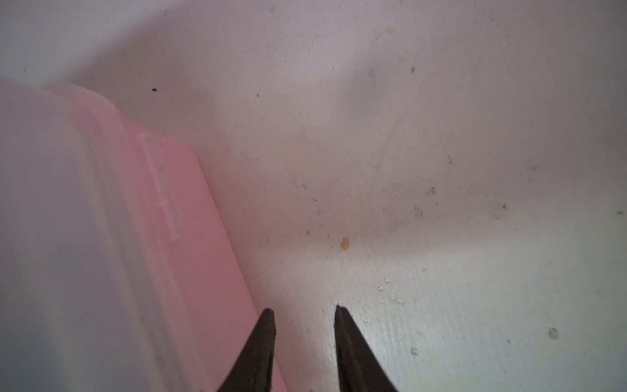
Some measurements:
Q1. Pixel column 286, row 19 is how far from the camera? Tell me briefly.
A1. 6.3 inches from the camera.

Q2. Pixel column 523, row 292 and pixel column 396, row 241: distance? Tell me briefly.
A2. 2.9 inches or so.

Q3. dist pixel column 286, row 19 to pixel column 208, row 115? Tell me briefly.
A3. Estimated: 3.5 inches.

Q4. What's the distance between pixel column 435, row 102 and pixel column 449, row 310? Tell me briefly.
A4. It's about 4.9 inches.

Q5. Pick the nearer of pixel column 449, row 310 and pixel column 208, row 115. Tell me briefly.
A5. Pixel column 449, row 310 is in front.

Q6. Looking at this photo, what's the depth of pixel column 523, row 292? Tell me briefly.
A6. 5.1 inches from the camera.

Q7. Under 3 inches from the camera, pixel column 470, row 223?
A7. Nope.

